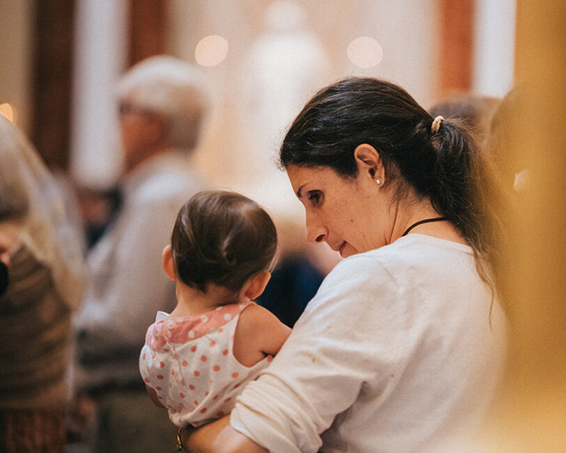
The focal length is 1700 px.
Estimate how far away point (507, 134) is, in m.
1.786
